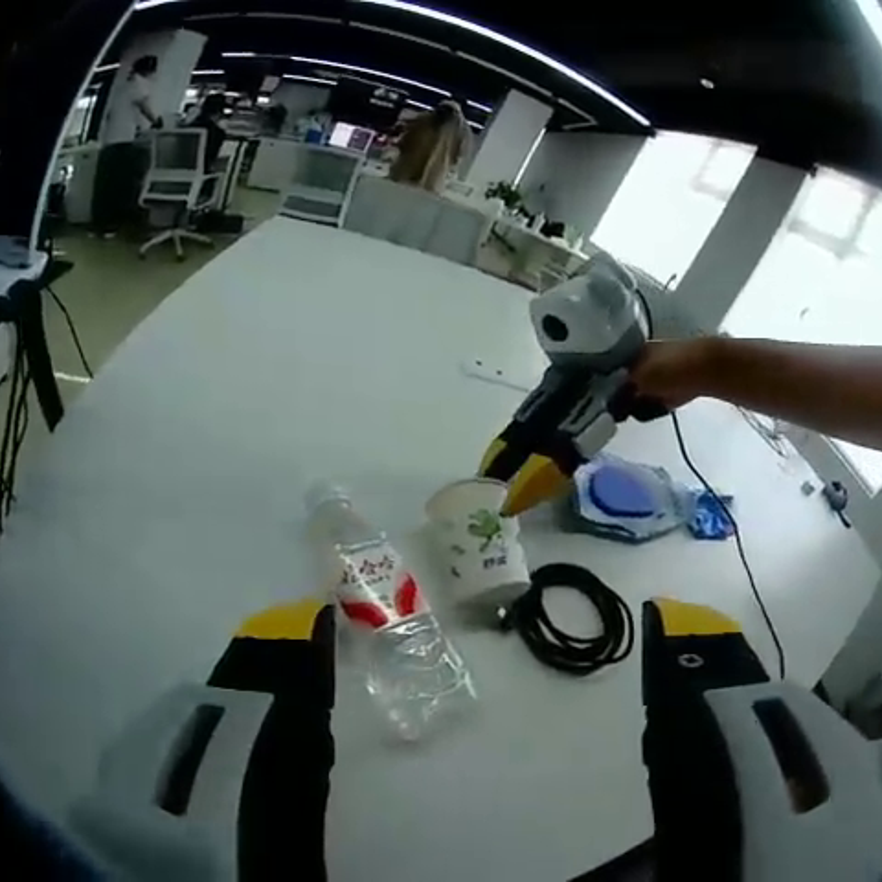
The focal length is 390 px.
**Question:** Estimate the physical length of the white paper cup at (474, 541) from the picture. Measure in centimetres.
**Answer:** 9.2 centimetres

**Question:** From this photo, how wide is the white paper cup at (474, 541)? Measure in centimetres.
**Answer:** 6.0 centimetres

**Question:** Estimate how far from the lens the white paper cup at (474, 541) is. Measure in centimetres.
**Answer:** 25.5 centimetres

